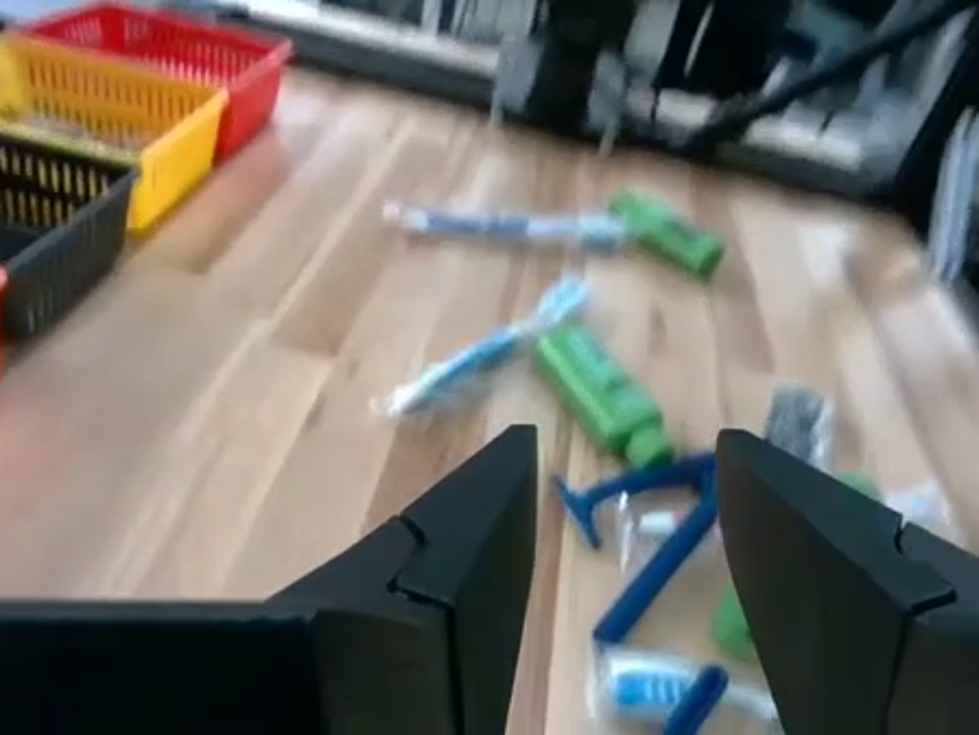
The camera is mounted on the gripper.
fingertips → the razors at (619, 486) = 0.24 m
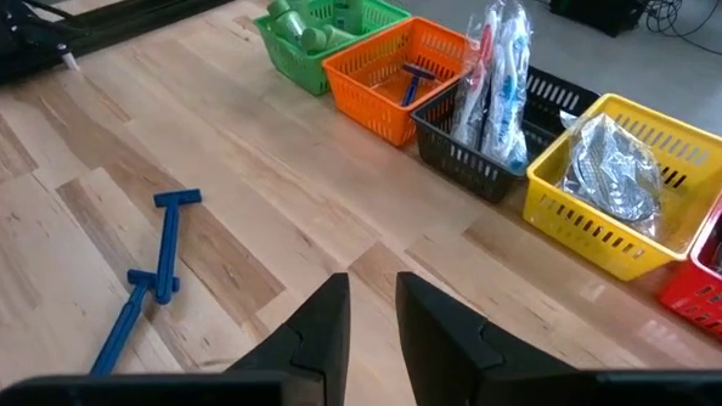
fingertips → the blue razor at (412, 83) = 0.39 m
